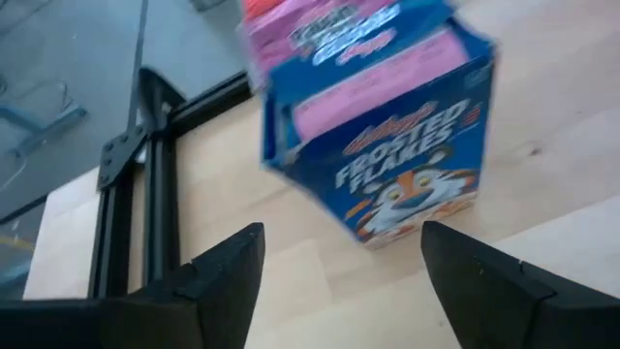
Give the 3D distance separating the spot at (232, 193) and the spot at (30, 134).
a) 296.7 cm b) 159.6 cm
a

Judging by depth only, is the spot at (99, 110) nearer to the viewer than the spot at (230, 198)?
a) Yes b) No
b

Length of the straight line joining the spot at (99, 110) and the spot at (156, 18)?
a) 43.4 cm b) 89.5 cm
b

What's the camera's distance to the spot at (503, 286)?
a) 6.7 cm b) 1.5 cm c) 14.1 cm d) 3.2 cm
a

